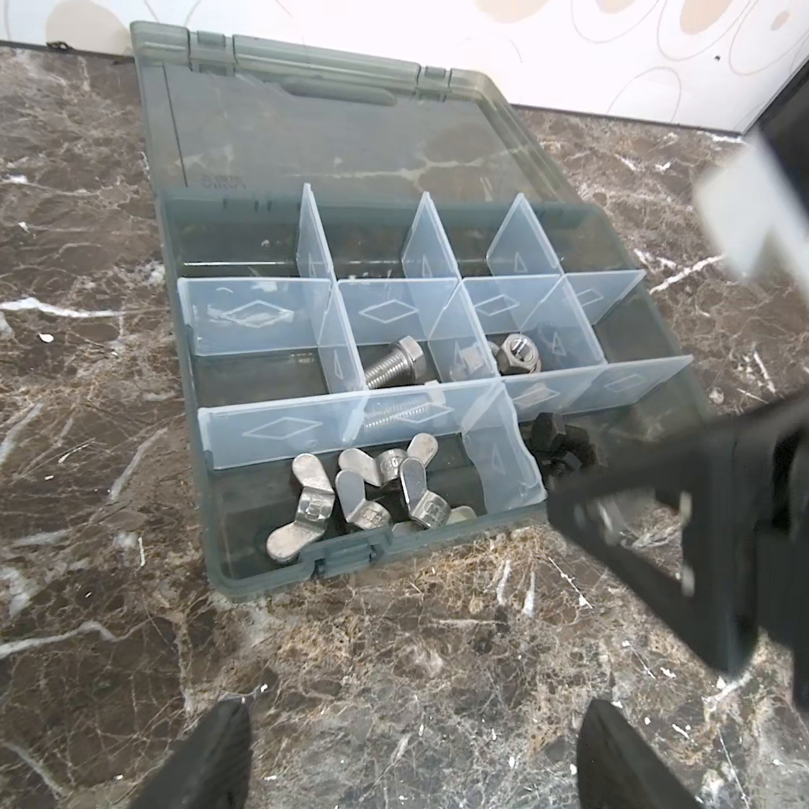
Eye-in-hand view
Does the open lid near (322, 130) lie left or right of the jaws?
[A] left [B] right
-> A
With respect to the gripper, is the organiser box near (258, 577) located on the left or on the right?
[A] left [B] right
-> A
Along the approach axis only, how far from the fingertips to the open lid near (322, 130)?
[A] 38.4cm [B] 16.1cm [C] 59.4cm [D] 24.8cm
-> A
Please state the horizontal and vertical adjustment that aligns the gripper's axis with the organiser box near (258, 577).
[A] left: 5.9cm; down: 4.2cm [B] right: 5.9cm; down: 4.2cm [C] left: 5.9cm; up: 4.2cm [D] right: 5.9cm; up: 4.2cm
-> A
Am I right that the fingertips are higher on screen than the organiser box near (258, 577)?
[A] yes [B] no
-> B
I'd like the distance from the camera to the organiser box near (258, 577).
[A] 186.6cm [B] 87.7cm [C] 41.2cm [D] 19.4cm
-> D
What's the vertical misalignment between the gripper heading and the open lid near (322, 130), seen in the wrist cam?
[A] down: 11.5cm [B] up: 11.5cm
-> B
